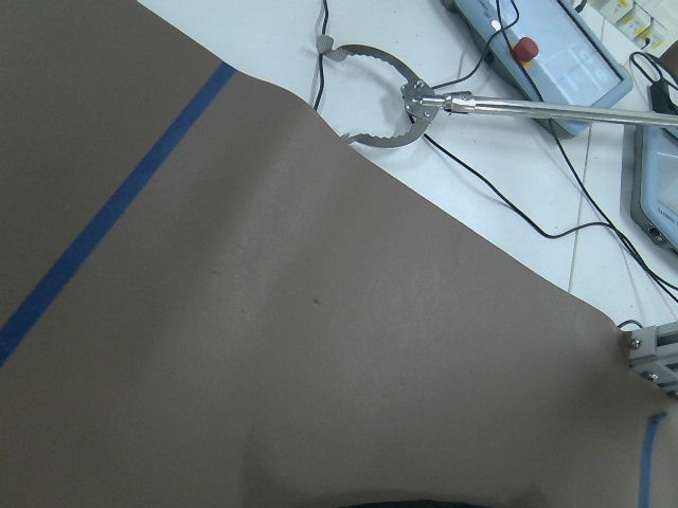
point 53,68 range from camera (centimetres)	27.2
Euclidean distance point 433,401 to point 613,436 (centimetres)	15.8
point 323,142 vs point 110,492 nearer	point 110,492
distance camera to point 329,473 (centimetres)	25.8
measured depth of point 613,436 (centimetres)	35.6
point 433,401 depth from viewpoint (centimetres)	30.0
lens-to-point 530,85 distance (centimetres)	61.9
